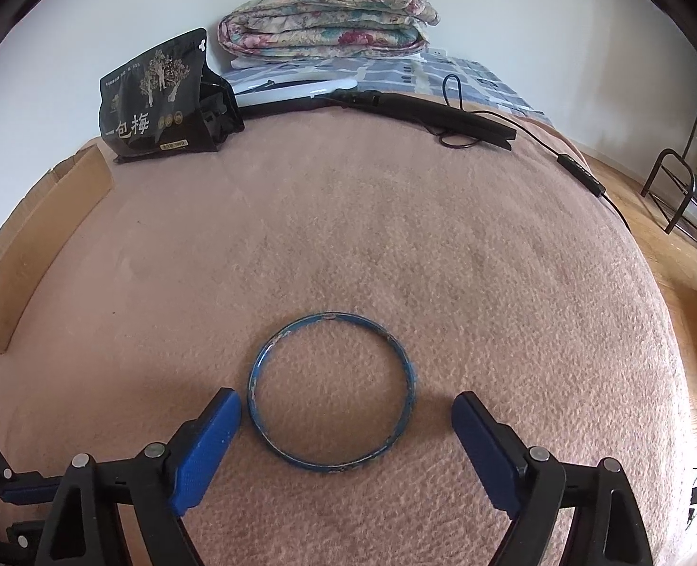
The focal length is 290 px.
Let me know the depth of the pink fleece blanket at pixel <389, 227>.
177 mm
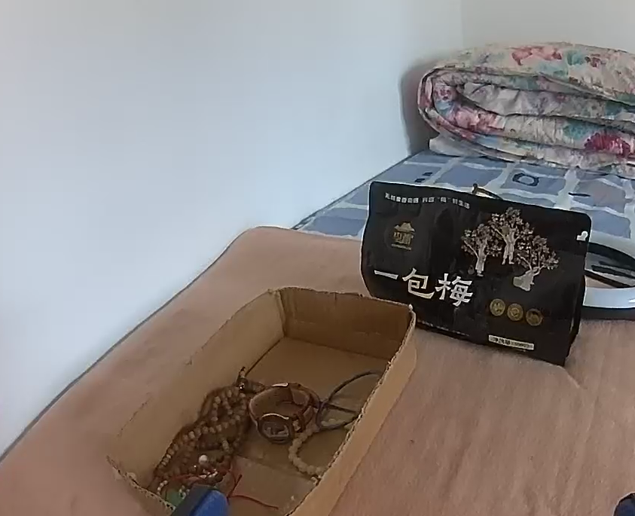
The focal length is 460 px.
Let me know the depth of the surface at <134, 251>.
600 mm
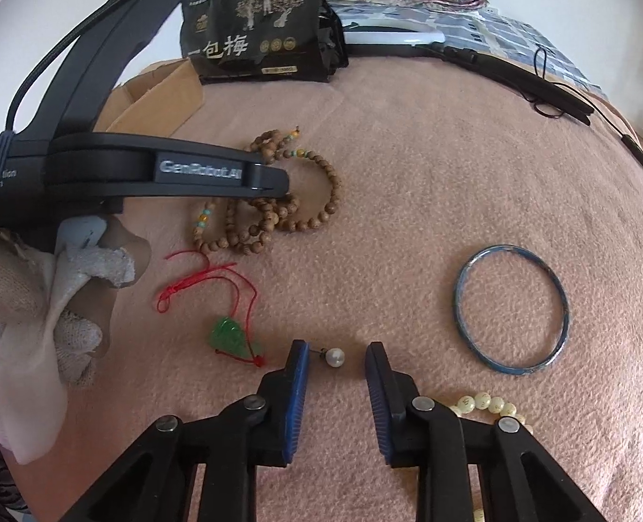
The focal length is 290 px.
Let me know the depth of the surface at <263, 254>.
159 mm
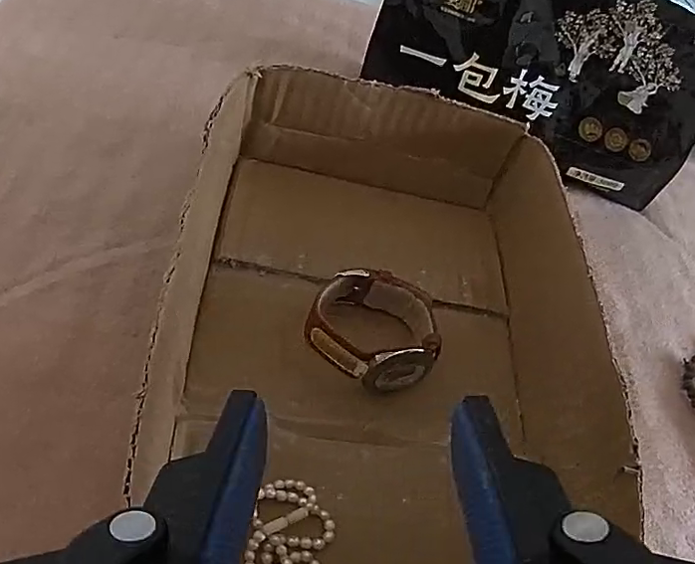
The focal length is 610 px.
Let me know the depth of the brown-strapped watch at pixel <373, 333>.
286 mm
